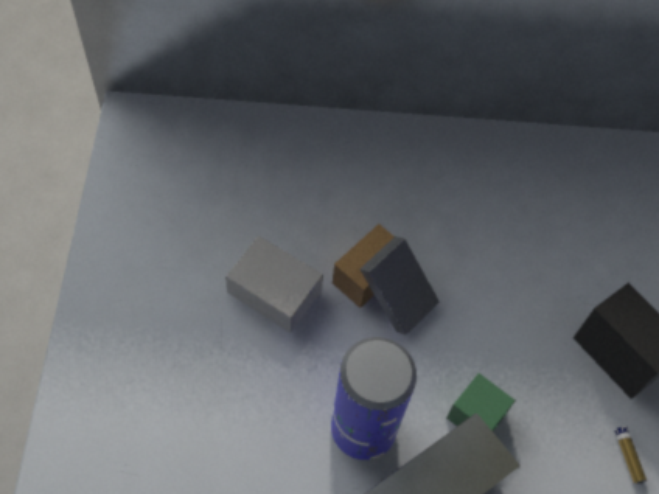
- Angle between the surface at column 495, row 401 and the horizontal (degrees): 0°
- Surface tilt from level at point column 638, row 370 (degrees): 90°
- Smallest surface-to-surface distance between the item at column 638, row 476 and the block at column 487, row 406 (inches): 3.3 inches
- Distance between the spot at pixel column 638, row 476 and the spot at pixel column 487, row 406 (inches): 5.1 inches
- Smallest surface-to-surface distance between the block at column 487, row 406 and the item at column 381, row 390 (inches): 1.6 inches
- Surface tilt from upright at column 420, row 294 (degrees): 44°
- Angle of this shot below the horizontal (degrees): 62°
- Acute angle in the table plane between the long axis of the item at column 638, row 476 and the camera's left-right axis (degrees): 78°
